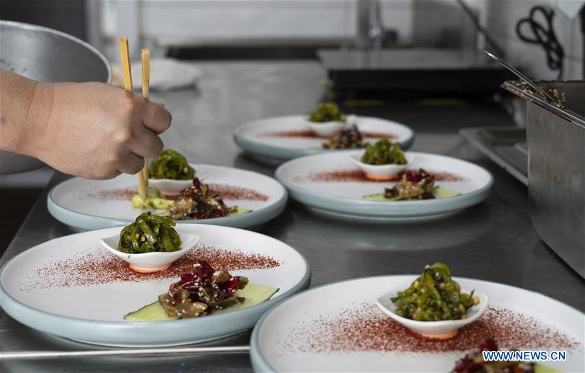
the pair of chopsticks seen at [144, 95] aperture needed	0.023 meters
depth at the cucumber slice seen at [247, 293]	1.089 meters
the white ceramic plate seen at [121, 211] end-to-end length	0.279 meters
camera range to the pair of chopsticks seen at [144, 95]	1.210 meters
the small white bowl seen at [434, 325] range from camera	0.994 meters
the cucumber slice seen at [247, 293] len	0.140 meters
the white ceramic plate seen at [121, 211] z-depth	1.349 meters
